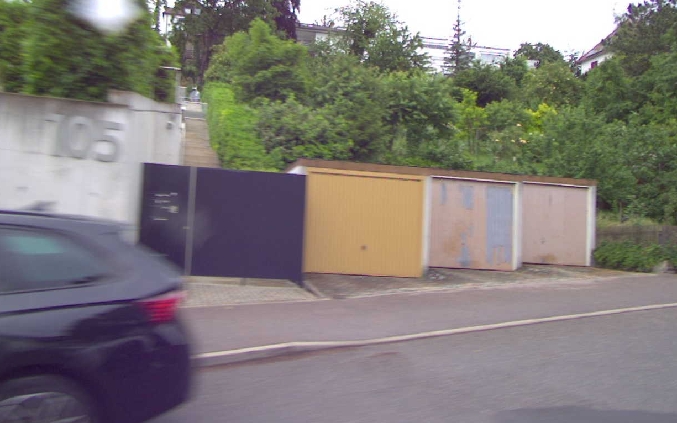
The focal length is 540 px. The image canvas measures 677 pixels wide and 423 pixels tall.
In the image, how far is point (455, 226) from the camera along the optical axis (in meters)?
13.9

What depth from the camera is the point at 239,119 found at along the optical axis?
19226 millimetres

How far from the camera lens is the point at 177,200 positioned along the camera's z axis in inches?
389

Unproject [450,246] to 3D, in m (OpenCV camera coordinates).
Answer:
(2.70, 0.81, 13.87)

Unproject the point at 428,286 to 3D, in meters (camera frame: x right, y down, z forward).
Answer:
(1.60, 1.31, 10.22)

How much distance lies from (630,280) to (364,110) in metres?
10.00

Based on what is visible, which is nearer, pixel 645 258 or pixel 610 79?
pixel 645 258

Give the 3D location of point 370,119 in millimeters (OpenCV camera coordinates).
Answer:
(1088, -3167, 19604)

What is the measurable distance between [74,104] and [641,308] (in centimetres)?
876

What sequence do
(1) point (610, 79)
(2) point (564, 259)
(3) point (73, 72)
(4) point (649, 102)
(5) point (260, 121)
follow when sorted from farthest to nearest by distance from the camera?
(1) point (610, 79) → (4) point (649, 102) → (5) point (260, 121) → (2) point (564, 259) → (3) point (73, 72)

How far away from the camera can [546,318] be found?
7886mm

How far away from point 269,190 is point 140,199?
96.4 inches

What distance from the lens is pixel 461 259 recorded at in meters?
13.9

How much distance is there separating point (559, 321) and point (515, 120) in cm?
2855

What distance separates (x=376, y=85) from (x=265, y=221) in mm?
14969

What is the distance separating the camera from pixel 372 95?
23.5 metres

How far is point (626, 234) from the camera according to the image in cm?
1517

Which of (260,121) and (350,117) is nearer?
(260,121)

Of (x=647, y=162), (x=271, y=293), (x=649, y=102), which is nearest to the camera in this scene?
(x=271, y=293)

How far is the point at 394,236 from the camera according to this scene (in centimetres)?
1215

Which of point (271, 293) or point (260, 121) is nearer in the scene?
point (271, 293)

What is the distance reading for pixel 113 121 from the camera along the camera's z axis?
6.89 metres

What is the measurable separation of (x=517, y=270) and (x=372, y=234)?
3.49 m
